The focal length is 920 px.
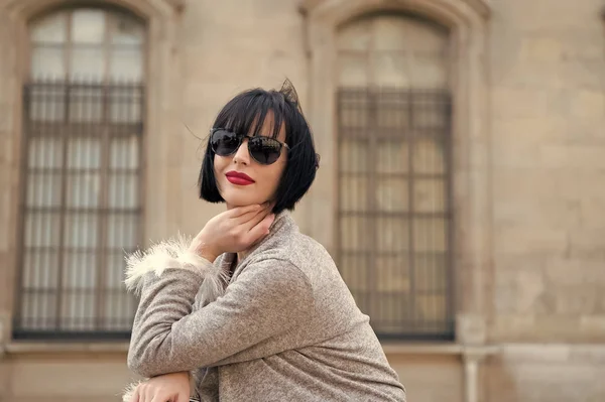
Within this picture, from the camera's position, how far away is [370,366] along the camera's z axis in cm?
224

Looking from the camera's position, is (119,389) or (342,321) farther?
(119,389)

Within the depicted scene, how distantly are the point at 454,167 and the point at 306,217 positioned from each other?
63.6 inches

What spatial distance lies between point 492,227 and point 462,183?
0.53 meters

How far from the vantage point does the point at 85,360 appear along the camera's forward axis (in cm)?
877

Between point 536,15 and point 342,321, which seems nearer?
point 342,321

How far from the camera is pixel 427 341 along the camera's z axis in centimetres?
918

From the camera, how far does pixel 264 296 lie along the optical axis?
2.08m

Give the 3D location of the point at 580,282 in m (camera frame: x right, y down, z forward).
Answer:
(2.76, 0.81, 9.16)

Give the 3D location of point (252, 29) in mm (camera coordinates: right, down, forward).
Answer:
(-496, -1703, 9148)

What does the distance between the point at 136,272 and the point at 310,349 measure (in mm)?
492

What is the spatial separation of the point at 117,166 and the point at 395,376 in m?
7.29

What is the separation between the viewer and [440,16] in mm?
9344

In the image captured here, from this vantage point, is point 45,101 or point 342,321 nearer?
point 342,321

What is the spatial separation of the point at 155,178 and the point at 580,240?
4260 mm

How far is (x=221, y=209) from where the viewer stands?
8.91 m

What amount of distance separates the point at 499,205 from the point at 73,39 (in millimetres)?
4591

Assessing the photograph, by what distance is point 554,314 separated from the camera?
9.12 metres

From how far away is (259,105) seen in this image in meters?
2.29

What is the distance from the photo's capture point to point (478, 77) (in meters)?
9.23

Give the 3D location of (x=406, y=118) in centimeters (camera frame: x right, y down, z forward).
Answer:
(107, -84, 940)
